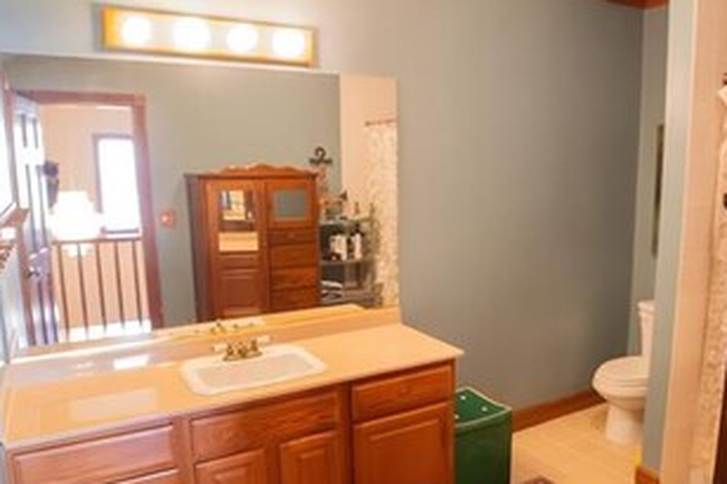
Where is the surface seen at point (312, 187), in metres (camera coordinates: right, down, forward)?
(-0.20, -0.23, 2.70)

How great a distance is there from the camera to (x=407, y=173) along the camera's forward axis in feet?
9.49

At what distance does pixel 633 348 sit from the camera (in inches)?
143

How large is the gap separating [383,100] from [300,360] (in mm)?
1236

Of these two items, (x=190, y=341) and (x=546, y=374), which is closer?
(x=190, y=341)

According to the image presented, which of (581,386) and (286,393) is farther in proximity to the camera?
(581,386)

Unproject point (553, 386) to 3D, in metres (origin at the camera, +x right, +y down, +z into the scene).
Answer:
(1.17, 0.88, 3.45)

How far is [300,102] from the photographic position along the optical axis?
2627mm

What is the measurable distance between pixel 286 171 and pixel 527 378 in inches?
72.4

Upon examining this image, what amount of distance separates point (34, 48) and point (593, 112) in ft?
8.85

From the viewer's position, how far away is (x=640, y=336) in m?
3.58

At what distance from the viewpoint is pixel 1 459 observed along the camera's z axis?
5.81ft

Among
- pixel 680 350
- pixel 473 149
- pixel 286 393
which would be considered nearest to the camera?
pixel 286 393

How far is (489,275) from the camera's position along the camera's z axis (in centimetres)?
315

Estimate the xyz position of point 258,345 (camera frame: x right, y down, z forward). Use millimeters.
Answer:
(-418, 441, 2543)

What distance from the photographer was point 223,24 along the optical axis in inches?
96.1

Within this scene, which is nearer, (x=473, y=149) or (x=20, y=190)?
(x=20, y=190)

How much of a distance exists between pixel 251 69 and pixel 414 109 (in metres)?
0.78

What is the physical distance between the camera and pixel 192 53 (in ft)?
7.92

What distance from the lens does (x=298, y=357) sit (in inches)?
97.3

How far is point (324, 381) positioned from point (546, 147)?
6.14 feet

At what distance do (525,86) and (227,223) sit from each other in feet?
5.58

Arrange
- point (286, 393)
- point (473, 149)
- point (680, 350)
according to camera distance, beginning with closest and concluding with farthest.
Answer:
1. point (286, 393)
2. point (680, 350)
3. point (473, 149)
